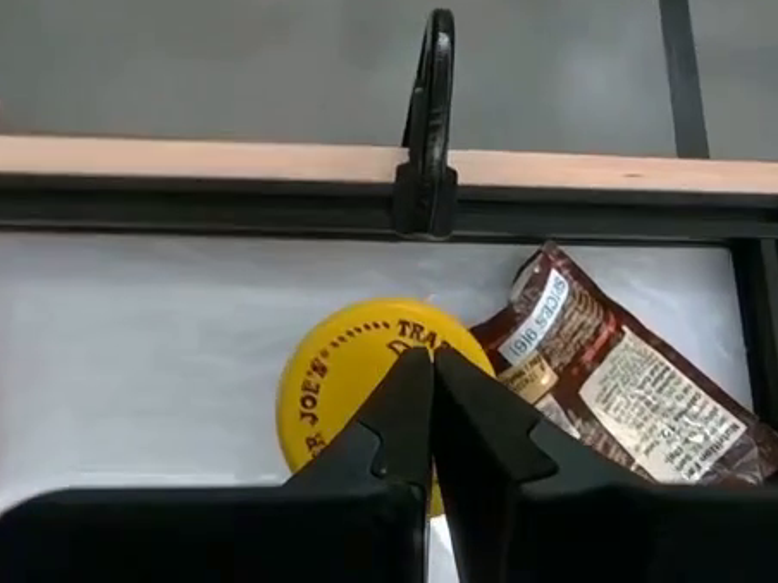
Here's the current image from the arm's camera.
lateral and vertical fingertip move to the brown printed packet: right by 0.09 m, down by 0.07 m
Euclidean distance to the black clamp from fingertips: 0.13 m
